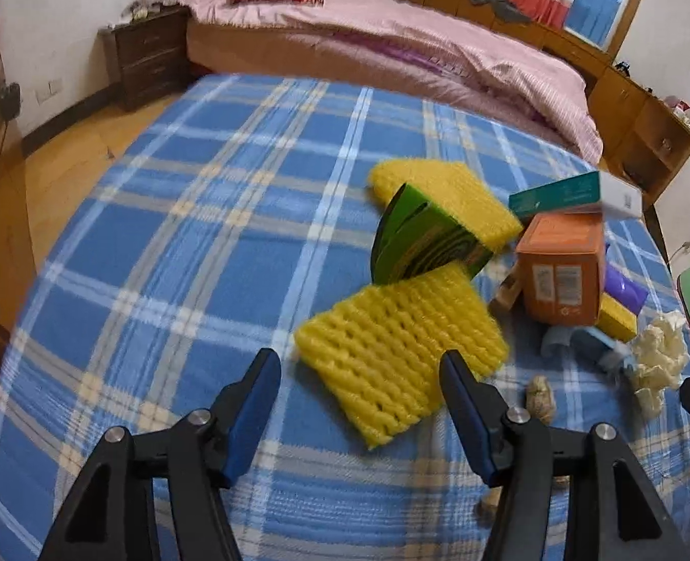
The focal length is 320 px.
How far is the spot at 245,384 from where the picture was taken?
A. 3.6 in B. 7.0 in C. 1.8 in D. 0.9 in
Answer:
A
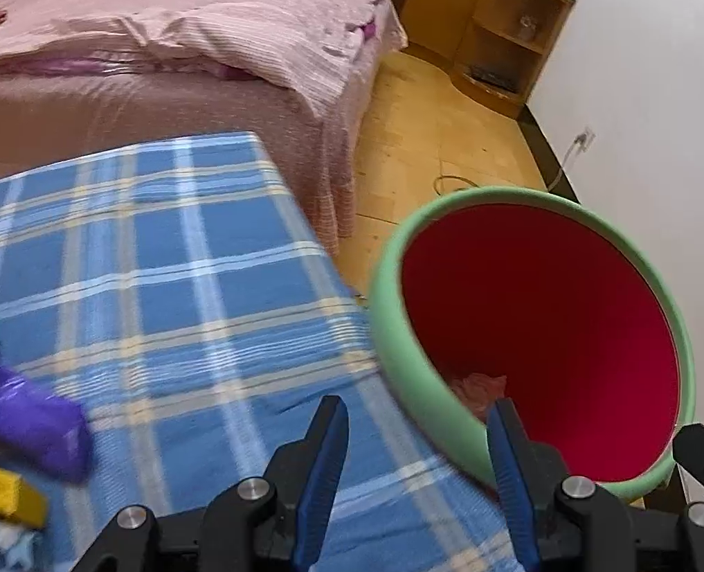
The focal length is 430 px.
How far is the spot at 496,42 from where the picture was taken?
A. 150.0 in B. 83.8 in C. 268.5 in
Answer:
B
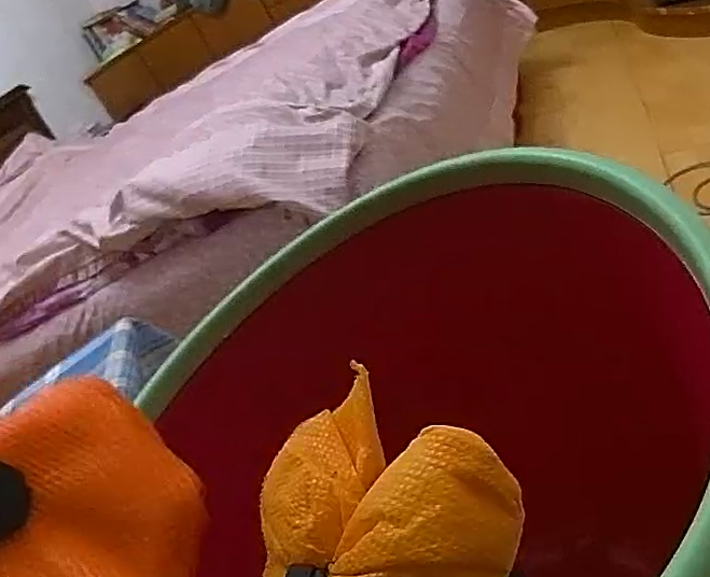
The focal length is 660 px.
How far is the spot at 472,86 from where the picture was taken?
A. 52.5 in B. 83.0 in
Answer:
A
